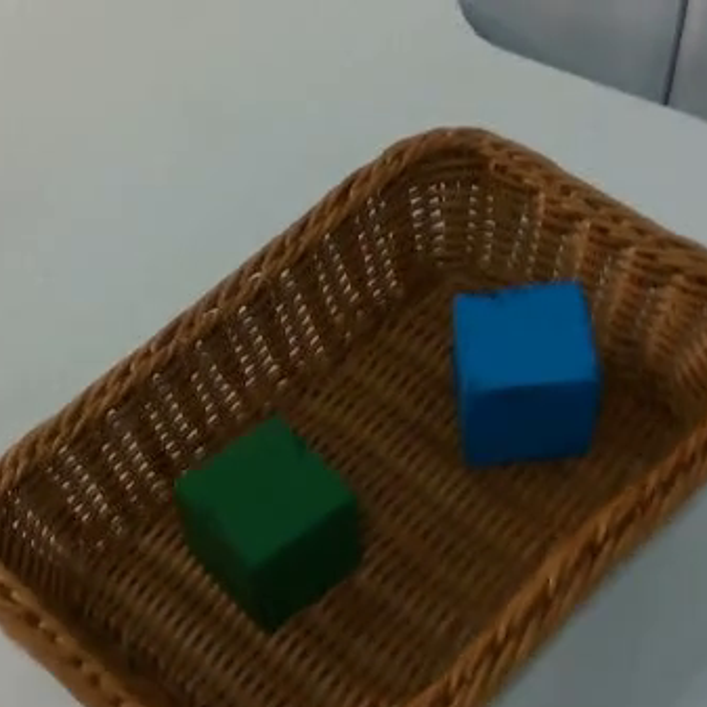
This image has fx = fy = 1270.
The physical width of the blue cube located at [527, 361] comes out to 52 mm.
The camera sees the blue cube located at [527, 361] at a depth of 482 mm.
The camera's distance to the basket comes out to 552 mm.
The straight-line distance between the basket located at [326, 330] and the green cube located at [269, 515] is 126 mm.
